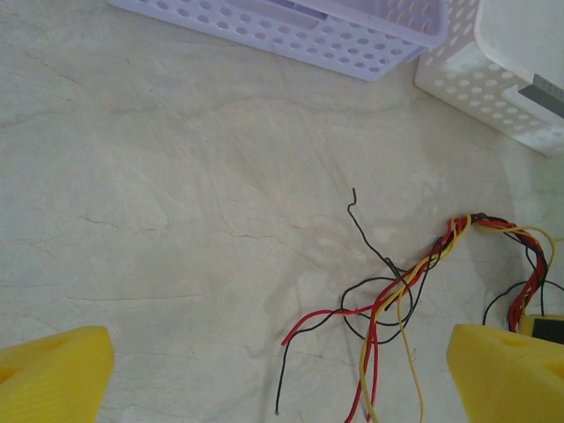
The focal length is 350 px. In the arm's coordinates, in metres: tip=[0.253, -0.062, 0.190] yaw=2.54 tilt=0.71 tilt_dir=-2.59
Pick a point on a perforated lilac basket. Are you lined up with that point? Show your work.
Perforated lilac basket: at (359, 39)
Spot straight below the gripper: (200, 301)
Gap right in the picture ≈ 0.103 m
Gap up in the picture ≈ 0.193 m
Picture right, in the arm's axes = (cos(yaw), sin(yaw)) = (cos(2.54), sin(2.54)) = (-0.824, 0.566)
Picture up, in the arm's axes = (-sin(yaw), cos(yaw)) = (-0.566, -0.824)
Move = gap right · picture right + gap up · picture up = 0.103 · (-0.824, 0.566) + 0.193 · (-0.566, -0.824) = (-0.194, -0.101) m
Target = tip + move = (0.253, -0.062) + (-0.194, -0.101) = (0.059, -0.163) m
Distance to move = √((-0.194)² + (-0.101)²) = 0.219 m
Lined up (within 0.02 m)? 0.219 ≥ 0.02, so no
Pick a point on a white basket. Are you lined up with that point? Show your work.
White basket: at (478, 74)
Spot straight below the gripper: (200, 301)
Gap right in the picture ≈ 0.214 m
Gap up in the picture ≈ 0.183 m
Picture right, in the arm's axes = (cos(yaw), sin(yaw)) = (cos(2.54), sin(2.54)) = (-0.824, 0.566)
Picture up, in the arm's axes = (-sin(yaw), cos(yaw)) = (-0.566, -0.824)
Move = gap right · picture right + gap up · picture up = 0.214 · (-0.824, 0.566) + 0.183 · (-0.566, -0.824) = (-0.280, -0.030) m
Target = tip + move = (0.253, -0.062) + (-0.280, -0.030) = (-0.027, -0.092) m
Distance to move = √((-0.280)² + (-0.030)²) = 0.282 m
Lined up (within 0.02 m)? 0.282 ≥ 0.02, so no
